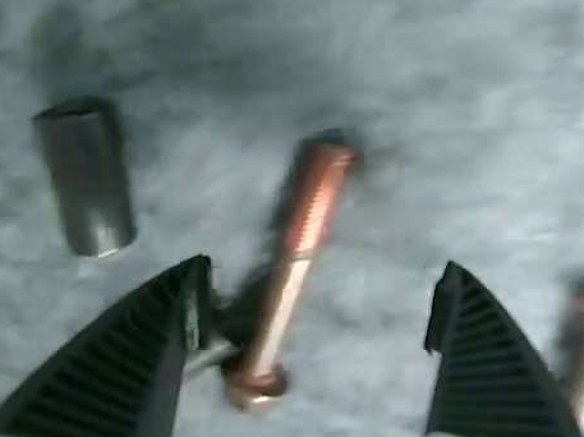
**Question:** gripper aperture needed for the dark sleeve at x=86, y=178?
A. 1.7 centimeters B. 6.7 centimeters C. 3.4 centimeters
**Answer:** A.

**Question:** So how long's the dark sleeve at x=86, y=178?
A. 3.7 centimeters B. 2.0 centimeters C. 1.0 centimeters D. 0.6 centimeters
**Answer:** A.

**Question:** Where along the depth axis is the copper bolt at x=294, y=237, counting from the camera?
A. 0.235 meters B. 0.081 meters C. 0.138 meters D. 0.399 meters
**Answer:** C.

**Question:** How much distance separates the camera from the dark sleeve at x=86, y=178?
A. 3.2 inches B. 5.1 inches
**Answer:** B.

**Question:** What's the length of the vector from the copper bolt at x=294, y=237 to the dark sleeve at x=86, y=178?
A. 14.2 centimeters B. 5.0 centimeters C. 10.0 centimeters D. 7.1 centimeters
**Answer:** B.

